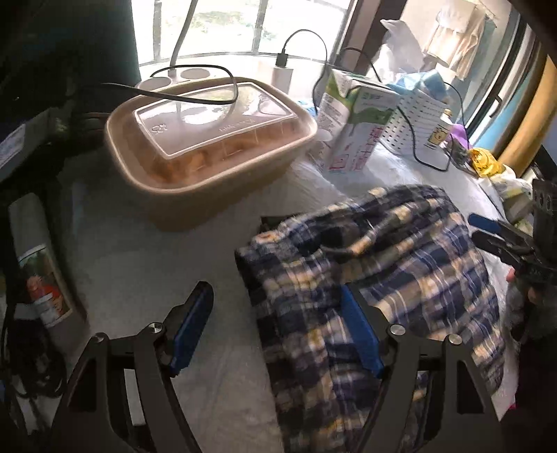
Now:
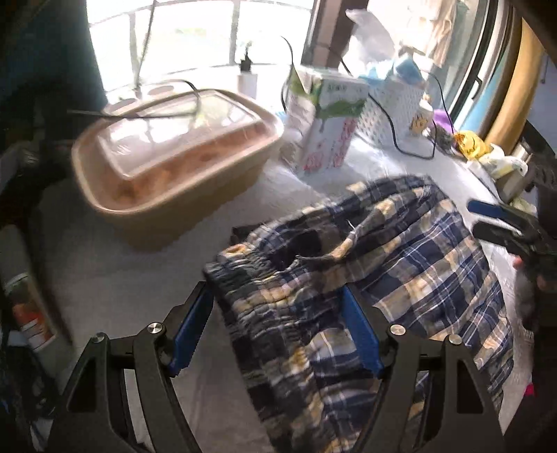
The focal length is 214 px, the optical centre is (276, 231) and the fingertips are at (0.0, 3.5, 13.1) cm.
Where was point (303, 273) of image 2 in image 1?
[325, 262]
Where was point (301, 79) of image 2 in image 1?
[338, 82]
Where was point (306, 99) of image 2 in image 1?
[340, 102]
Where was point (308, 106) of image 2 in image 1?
[342, 109]
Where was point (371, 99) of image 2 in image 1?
[397, 109]
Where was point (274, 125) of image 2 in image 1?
[307, 123]
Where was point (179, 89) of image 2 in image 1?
[215, 75]
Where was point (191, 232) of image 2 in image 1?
[218, 217]
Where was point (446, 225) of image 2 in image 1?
[455, 236]
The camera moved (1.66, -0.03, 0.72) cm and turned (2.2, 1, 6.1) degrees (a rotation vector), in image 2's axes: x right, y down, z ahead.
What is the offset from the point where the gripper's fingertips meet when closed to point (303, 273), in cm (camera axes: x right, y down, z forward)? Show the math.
Same point in image 1: (325, 262)
Lens distortion: too large to triangulate
Depth by eye ~ 10.8 cm
Right of the camera = (x - centre x) * depth / focal length = (303 - 276) * 10.8 / 214 = 1.4 cm
Down from the camera = (y - centre y) * depth / focal length = (273 - 231) * 10.8 / 214 = 2.1 cm
Offset = (right, down, depth) - fingertips = (1.4, 2.1, 10.8) - (0.0, 3.5, 13.1) = (1.4, -1.4, -2.3) cm
Is that point where the fingertips would close? no
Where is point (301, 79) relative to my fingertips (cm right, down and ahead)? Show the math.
Same point in image 1: (338, 82)
Lens distortion: too large to triangulate
Depth by eye ~ 14.6 cm
Right of the camera ~ 2.1 cm
Down from the camera ~ -12.8 cm
Offset = (right, down, depth) - fingertips = (2.1, -12.8, 14.6) - (0.0, 3.5, 13.1) = (2.1, -16.3, 1.5) cm
Is that point where the fingertips would close? no
